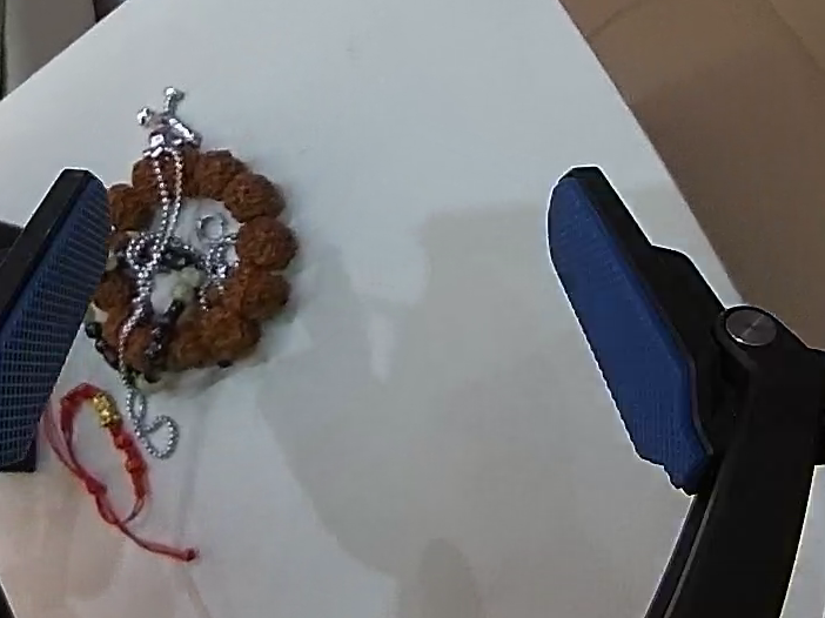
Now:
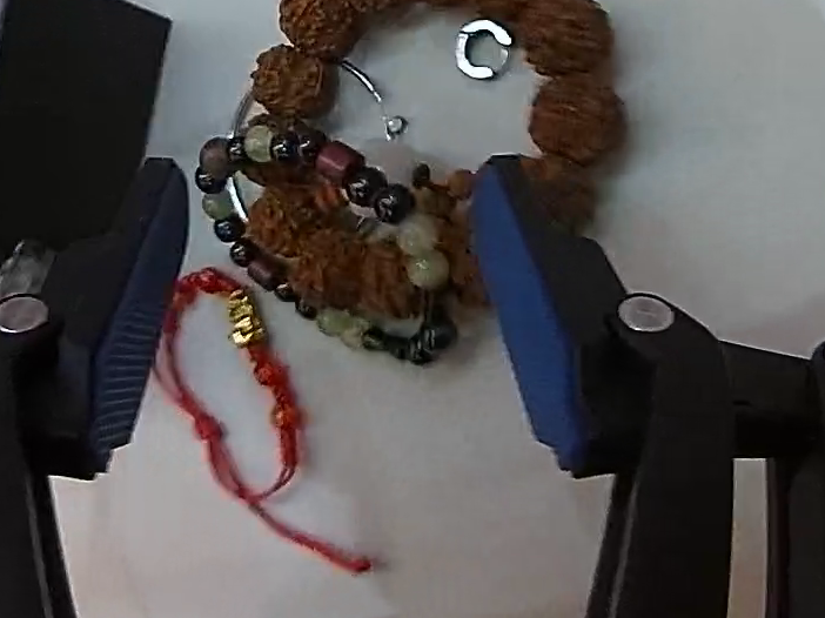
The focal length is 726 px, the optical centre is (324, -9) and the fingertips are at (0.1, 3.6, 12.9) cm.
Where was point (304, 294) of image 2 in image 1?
[146, 388]
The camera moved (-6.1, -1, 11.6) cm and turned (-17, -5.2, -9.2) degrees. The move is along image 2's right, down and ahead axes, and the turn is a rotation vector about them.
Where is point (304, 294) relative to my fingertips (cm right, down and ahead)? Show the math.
In image 1: (146, 388)
Lens distortion: too large to triangulate
Depth by eye ≈ 14.4 cm
Right of the camera ≈ -0.4 cm
Down from the camera ≈ 6.4 cm
Offset = (right, down, depth) − fingertips = (-0.4, 6.4, 14.4) − (0.1, 3.6, 12.9) = (-0.5, 2.8, 1.5) cm
Is that point where the fingertips would close? no
